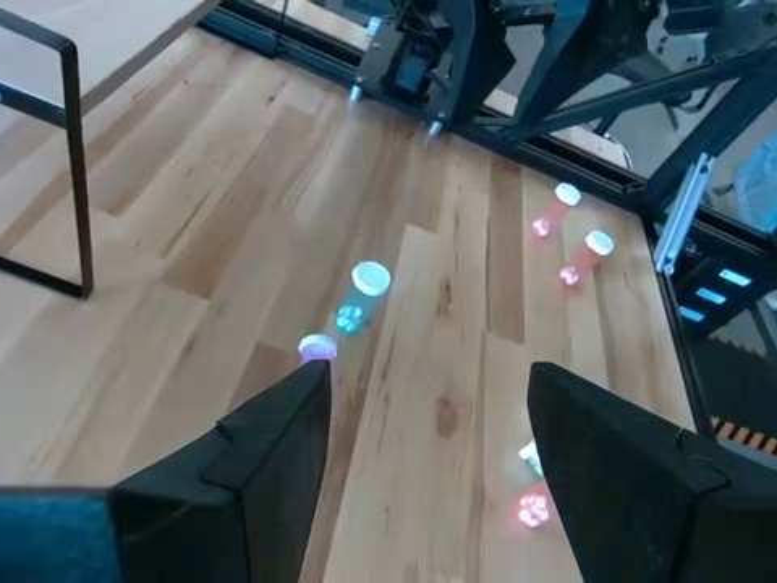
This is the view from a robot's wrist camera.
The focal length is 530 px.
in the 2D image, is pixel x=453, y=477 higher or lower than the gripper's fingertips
lower

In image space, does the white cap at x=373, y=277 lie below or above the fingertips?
above

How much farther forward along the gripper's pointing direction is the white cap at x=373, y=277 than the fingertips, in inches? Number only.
10.4

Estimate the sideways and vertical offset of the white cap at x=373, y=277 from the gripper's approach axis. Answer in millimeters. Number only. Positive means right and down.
(-25, 62)

